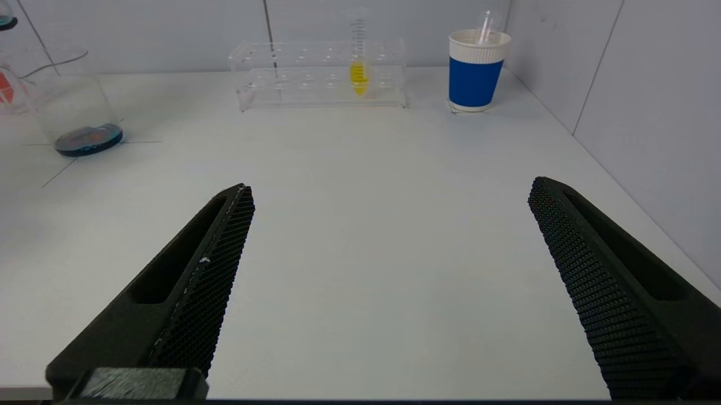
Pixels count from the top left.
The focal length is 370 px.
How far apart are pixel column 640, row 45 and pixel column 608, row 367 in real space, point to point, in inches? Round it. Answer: Estimated: 14 inches.
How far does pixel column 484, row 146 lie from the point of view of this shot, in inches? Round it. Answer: The depth is 17 inches.
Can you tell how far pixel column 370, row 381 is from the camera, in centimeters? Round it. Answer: About 22 centimeters.
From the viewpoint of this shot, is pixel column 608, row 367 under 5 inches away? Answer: yes
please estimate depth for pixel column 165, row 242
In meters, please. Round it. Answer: 0.31 meters.
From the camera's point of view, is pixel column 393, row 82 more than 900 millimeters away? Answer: no
